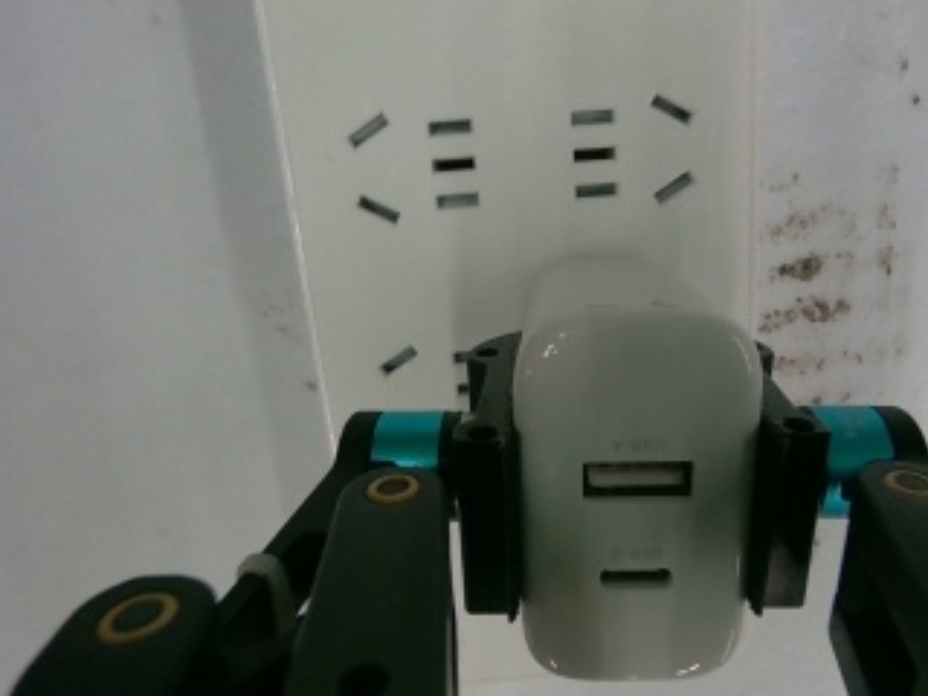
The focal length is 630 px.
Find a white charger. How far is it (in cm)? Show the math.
Pixel: (639, 369)
Edges: (523, 468), (749, 468)
Span in pixels = 749 - 523 = 226 px
Actual span ≈ 2.9 cm
Depth = focal length * actual span / span in pixels = 630 * 2.9 / 226 = 8.1 cm
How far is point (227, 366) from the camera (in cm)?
15.0
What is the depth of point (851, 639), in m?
0.070
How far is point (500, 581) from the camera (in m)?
0.081
